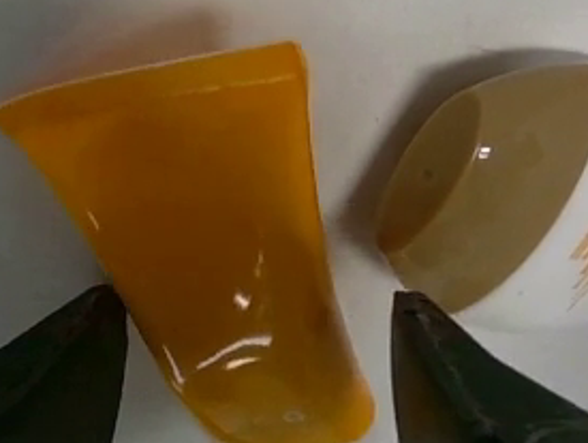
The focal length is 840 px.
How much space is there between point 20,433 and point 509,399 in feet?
0.175

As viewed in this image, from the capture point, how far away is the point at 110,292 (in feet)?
0.457

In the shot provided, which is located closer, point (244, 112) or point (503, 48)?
point (244, 112)

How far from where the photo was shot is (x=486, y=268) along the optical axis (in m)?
0.155

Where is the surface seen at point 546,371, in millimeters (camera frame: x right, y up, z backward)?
(72, -43, -242)

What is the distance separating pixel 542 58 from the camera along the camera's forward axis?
0.163 meters

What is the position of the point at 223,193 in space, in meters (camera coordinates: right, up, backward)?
(-0.010, 0.004, -0.122)

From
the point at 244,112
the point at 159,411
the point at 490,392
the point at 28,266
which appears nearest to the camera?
the point at 490,392

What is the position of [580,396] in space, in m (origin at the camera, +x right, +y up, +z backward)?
(0.089, -0.055, -0.262)

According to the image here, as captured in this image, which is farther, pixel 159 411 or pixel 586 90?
pixel 159 411

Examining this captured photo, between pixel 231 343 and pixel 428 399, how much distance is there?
0.044 m

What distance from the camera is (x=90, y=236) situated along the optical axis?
4.84 inches

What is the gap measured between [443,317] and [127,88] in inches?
2.28

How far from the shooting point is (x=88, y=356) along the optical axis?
120mm

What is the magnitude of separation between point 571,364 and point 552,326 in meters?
0.072

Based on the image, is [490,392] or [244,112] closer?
[490,392]

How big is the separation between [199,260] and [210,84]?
0.029 meters

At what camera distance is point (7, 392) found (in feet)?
0.309

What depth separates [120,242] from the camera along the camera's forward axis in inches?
4.87

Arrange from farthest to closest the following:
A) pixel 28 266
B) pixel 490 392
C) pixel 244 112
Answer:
pixel 28 266
pixel 244 112
pixel 490 392

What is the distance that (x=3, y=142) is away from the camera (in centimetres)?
12.4

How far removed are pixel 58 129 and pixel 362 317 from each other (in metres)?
0.094

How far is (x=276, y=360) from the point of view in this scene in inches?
5.65
